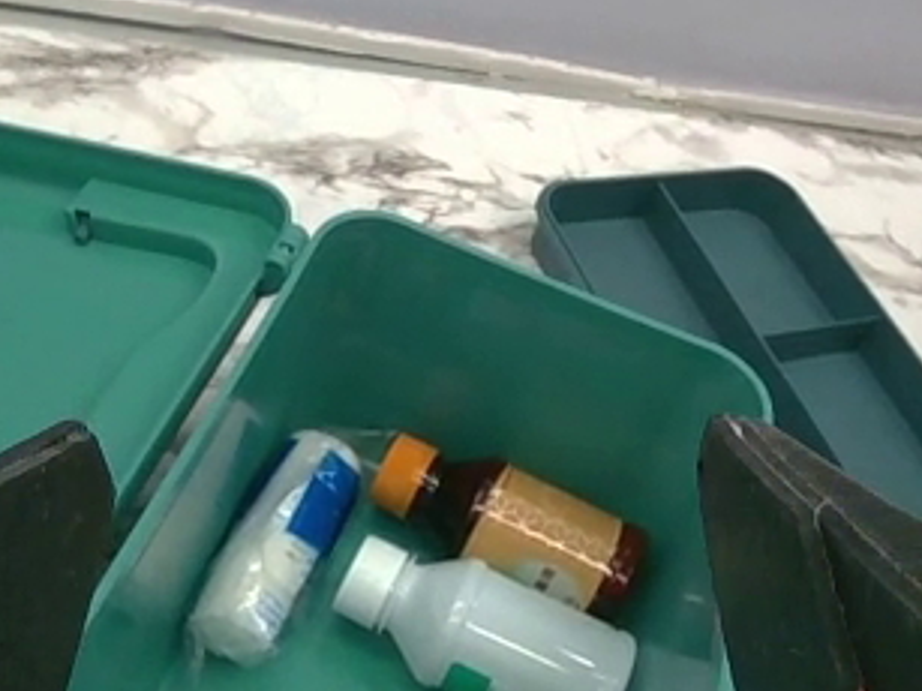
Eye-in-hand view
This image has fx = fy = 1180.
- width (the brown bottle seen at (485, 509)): 3.5cm
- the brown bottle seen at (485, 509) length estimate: 9.9cm
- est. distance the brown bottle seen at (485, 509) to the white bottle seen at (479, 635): 4.9cm
